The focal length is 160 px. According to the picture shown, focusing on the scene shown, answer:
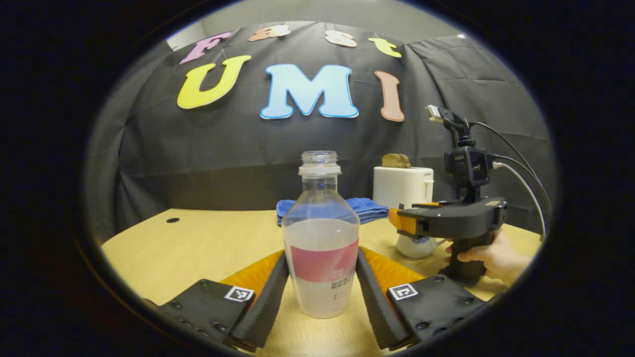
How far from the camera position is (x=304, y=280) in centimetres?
10.6

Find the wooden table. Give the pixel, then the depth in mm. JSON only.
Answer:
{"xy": [198, 247], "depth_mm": 266}

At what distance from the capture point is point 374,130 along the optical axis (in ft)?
1.94

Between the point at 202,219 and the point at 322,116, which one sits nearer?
the point at 202,219

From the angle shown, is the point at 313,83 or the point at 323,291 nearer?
the point at 323,291

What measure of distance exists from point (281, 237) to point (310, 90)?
1.948 feet

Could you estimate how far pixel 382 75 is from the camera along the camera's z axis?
568mm

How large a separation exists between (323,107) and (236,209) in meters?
0.56

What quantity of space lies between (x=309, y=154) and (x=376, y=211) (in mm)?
424

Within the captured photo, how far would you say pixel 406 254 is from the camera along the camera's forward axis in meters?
0.24

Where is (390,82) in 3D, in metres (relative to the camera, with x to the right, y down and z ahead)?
(0.363, -0.568, 0.579)

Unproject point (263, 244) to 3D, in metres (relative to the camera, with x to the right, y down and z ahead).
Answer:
(-0.126, 0.163, 0.328)

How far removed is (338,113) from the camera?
55.8 cm

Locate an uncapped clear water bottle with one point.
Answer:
[321, 277]

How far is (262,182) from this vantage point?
1.812 ft

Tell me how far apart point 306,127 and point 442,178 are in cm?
77.8

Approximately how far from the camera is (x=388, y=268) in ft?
0.30

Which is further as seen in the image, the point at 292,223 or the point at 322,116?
the point at 322,116

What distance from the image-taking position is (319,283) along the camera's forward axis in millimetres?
102
